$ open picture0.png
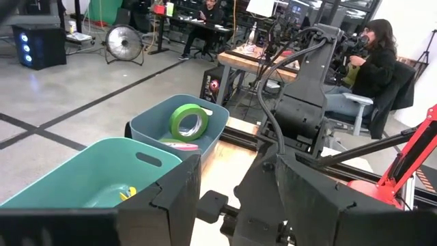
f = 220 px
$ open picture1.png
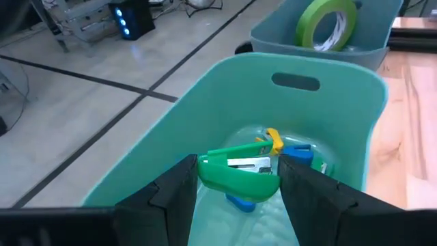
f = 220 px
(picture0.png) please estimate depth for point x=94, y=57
3.48 m.
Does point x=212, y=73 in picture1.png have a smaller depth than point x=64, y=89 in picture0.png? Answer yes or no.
Yes.
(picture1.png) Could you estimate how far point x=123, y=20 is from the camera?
2.85 m.
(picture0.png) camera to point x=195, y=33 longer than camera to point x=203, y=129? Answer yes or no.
Yes.
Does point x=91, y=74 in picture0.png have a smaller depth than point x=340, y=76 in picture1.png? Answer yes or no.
No.
